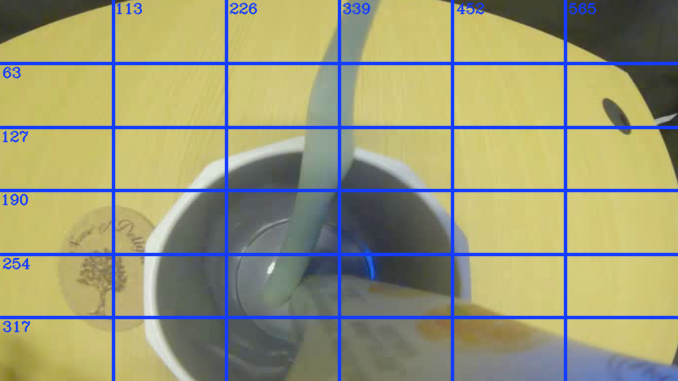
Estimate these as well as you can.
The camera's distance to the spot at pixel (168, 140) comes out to 8 inches.
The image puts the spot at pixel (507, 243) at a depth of 7 inches.
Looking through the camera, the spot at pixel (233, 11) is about 10 inches away.
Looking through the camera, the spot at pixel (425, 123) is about 9 inches away.
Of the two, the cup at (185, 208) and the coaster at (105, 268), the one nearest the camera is the cup.
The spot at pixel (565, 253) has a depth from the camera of 7 inches.
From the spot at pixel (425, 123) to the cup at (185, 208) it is 8 inches.
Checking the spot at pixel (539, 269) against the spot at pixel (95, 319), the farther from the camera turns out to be the spot at pixel (539, 269).
